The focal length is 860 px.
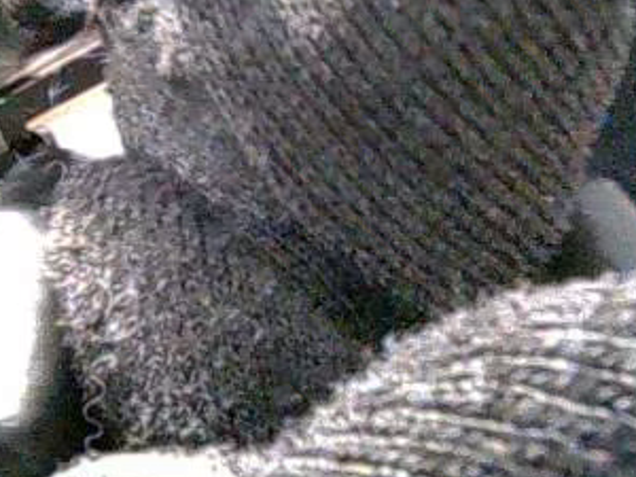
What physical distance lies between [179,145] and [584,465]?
0.04 meters

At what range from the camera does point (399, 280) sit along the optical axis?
62 mm

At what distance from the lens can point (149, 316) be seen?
61mm

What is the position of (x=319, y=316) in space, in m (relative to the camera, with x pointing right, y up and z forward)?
(0.000, -0.006, 0.062)

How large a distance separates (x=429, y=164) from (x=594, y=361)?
0.055 feet

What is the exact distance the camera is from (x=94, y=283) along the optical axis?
0.06 meters

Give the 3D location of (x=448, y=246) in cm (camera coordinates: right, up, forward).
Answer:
(0.9, -0.1, 6.2)

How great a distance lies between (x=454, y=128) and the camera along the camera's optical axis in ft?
0.19

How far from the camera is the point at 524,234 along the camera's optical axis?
64mm

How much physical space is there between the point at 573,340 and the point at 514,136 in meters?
0.01

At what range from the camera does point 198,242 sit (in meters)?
0.06

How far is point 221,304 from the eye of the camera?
0.199 feet

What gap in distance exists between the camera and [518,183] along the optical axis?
0.06 m

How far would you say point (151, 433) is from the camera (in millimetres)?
62

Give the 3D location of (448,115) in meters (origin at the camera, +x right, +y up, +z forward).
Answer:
(0.009, 0.008, 0.058)
